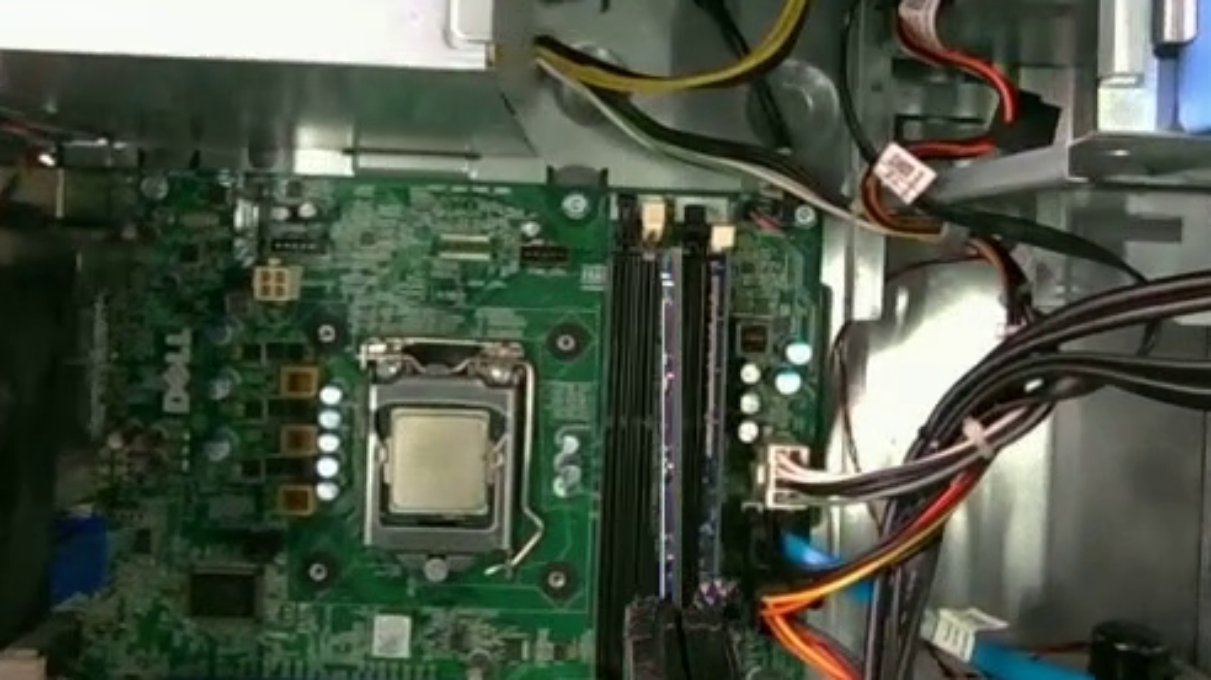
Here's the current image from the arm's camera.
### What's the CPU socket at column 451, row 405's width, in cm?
4.9

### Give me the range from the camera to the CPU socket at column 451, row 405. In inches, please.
12.0

